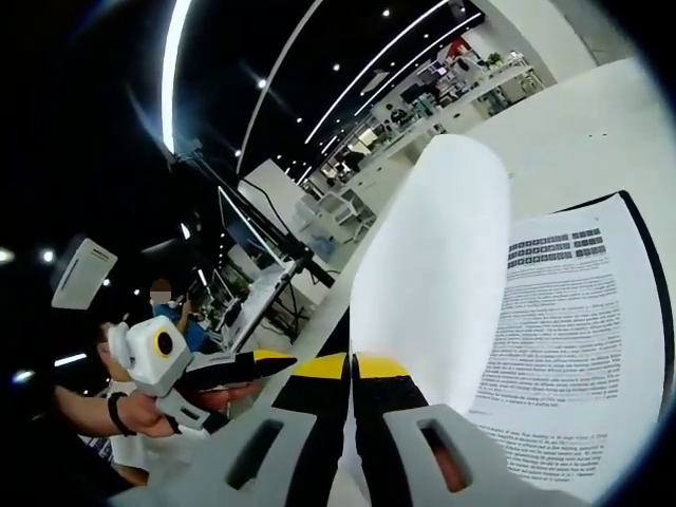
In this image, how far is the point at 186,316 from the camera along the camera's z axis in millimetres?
1736

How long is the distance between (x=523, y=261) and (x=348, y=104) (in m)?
6.15

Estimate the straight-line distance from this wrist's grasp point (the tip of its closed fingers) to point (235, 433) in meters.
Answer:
0.09

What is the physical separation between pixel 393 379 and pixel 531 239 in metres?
0.22

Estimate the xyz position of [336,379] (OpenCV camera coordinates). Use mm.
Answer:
(-4, 50, 83)

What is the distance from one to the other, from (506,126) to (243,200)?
82.8 centimetres

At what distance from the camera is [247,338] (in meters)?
0.42

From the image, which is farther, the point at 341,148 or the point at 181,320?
the point at 341,148

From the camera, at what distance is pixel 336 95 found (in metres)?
4.26

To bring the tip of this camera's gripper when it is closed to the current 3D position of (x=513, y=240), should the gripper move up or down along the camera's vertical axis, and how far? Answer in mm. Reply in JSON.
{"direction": "up", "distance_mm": 83}

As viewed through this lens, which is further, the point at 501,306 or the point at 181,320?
the point at 181,320

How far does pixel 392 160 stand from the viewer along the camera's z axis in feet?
7.98

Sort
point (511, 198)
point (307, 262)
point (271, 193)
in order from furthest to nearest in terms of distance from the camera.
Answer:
point (271, 193), point (307, 262), point (511, 198)

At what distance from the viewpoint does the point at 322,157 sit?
5320 mm

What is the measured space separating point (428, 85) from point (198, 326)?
5.48m

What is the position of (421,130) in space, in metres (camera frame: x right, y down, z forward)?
(0.866, -1.465, 2.155)

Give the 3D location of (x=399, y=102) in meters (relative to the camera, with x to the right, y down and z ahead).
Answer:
(1.318, -3.831, 4.432)

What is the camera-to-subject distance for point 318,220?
369.4 centimetres

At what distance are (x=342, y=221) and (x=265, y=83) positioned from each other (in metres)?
2.37

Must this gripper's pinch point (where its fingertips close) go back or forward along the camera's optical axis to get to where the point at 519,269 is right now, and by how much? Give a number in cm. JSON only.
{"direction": "forward", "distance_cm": 5.2}

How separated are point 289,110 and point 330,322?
4.74m

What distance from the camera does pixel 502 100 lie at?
2533 mm

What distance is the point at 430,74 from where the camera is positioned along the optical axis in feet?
10.60

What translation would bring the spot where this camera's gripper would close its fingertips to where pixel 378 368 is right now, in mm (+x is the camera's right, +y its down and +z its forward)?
(10, -13, -35)

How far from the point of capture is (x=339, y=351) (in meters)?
0.34

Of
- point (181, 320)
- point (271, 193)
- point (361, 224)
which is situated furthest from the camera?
point (271, 193)

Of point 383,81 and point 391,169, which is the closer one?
point 391,169
